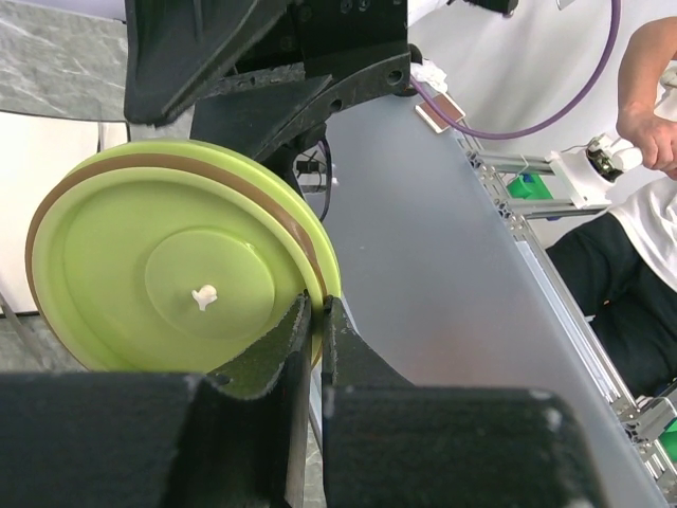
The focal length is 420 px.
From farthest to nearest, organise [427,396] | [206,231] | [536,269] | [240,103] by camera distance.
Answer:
[536,269]
[240,103]
[206,231]
[427,396]

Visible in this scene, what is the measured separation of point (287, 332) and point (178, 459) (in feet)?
0.25

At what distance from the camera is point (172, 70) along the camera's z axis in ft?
0.42

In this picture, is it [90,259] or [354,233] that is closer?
[90,259]

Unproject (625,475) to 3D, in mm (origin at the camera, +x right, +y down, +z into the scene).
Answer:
(418, 317, 593)

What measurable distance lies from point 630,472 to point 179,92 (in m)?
0.77

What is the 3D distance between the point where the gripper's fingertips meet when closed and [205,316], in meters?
0.05

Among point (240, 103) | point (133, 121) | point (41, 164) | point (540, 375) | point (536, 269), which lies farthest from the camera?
point (536, 269)

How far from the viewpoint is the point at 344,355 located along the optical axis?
9.1cm

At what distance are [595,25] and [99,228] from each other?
1506 mm

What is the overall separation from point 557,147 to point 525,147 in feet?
0.33

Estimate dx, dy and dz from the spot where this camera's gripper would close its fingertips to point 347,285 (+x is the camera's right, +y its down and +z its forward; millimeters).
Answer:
(19, 18, 367)

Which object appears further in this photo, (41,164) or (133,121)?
(41,164)

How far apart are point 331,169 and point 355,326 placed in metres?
0.23

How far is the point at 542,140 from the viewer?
1361 millimetres

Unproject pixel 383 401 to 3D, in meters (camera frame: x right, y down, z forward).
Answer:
(0.004, 0.012, 0.033)

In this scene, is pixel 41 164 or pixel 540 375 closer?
pixel 41 164

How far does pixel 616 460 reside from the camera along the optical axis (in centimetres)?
59.9

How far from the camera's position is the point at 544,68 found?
1314 mm

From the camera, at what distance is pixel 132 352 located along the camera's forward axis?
0.559 feet

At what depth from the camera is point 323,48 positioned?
191 millimetres

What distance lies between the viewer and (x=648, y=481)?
61.3cm

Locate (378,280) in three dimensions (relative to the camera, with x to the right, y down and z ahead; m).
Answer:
(0.054, 0.032, 0.545)

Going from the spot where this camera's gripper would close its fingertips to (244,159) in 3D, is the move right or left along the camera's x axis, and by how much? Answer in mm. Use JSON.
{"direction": "left", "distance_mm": 24}

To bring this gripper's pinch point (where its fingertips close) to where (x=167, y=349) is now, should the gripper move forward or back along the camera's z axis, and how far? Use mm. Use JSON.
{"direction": "forward", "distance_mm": 20}

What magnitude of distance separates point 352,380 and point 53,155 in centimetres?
44.7

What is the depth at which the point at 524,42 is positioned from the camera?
4.217 feet
